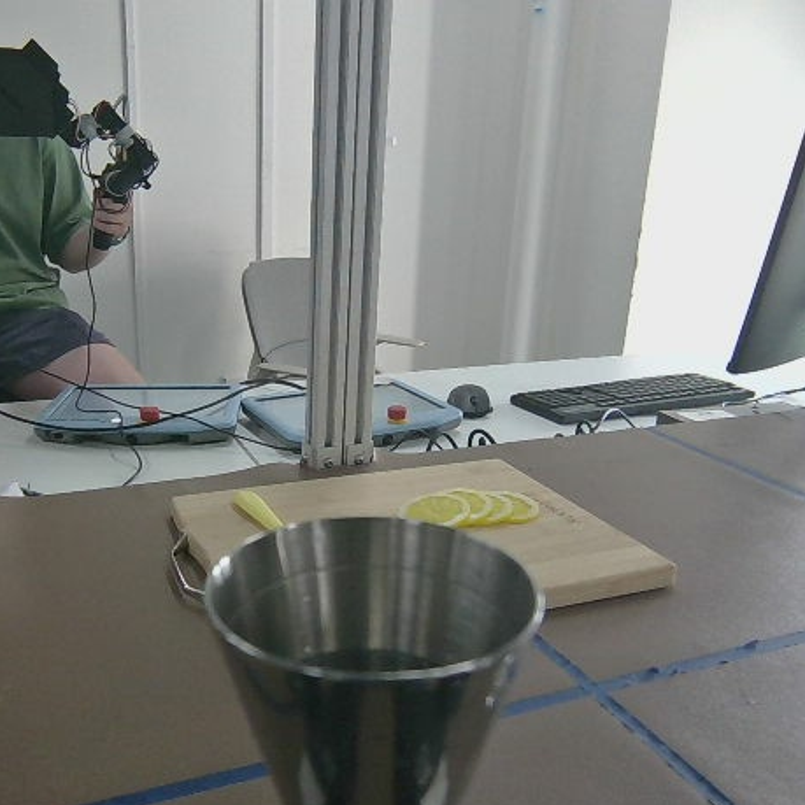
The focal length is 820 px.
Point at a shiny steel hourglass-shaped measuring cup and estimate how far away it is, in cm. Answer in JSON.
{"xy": [365, 683], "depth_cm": 17.2}
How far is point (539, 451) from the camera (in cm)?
88.8
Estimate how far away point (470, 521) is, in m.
0.65
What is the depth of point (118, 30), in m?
2.42
